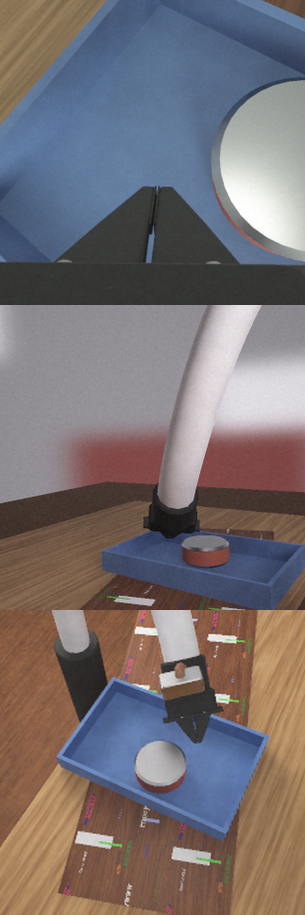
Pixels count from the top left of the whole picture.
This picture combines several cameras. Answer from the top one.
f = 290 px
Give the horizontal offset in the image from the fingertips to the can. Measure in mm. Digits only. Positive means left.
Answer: -61
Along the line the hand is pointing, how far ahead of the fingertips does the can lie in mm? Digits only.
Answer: 13
